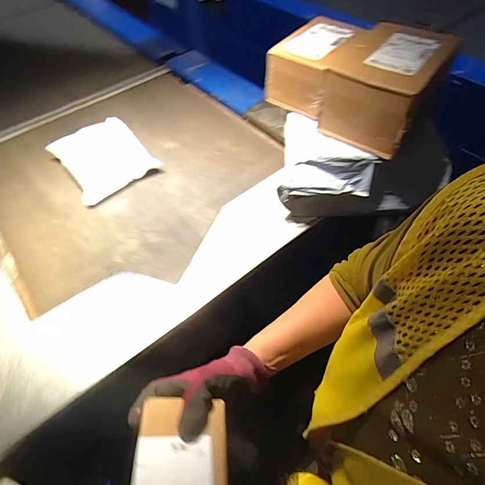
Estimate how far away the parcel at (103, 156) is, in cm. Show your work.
Edges: (83, 204), (160, 161)
Physical span ≈ 20.9 cm
Span in the image = √((160 - 83)² + (204 - 161)²) = 88 px
Focal length ≈ 350 px
Distance from the camera = focal length × physical span / span in the image = 350 × 20.9 / 88 = 83.1 cm
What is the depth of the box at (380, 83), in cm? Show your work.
Edges: (408, 26), (357, 147)
Physical span ≈ 21.9 cm
Span in the image = √((408 - 357)² + (147 - 26)²) = 131 px
Distance from the camera = focal length × physical span / span in the image = 350 × 21.9 / 131 = 58.5 cm
